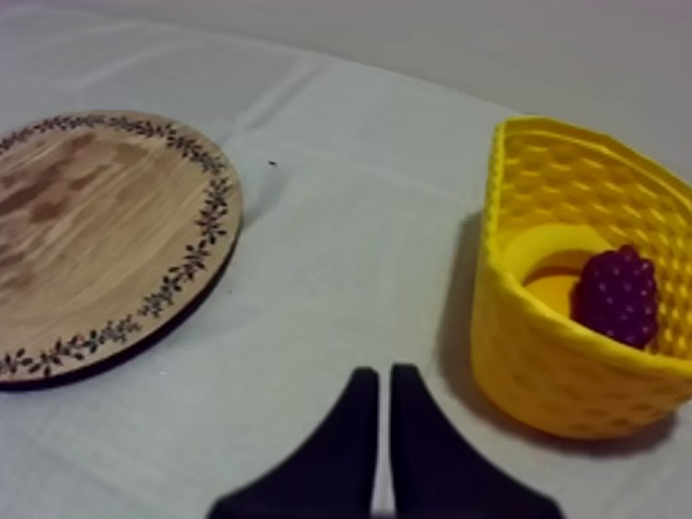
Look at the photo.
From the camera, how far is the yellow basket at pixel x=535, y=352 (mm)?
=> 256 mm
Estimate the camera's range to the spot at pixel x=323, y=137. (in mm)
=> 509 mm
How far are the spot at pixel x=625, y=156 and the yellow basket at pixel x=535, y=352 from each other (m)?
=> 0.211 m
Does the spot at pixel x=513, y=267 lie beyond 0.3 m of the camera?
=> Yes
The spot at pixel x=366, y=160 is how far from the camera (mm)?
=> 489 mm
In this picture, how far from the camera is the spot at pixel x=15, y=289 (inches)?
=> 12.9 in
